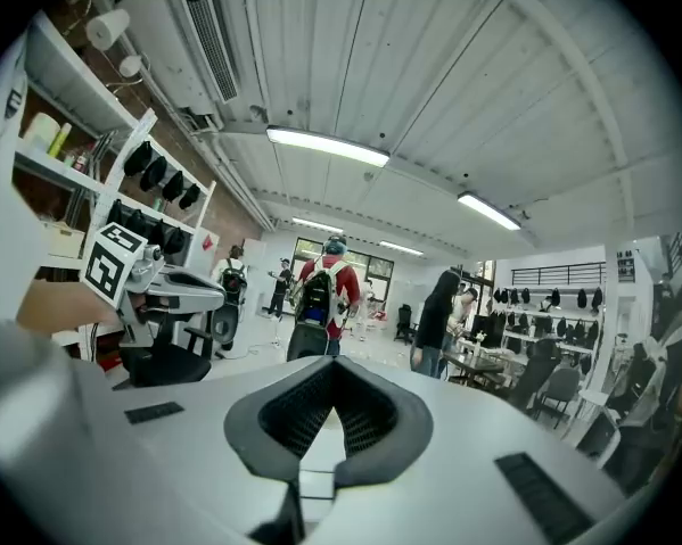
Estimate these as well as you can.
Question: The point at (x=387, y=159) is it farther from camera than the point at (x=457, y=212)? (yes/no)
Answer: No.

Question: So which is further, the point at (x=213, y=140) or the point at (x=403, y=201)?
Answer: The point at (x=403, y=201).

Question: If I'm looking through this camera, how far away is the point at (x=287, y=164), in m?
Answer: 2.46 metres.

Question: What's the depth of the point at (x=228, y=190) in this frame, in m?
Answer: 2.85 metres.

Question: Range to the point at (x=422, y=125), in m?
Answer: 1.33 metres.

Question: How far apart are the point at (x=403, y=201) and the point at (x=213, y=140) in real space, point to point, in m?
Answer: 3.04 metres.

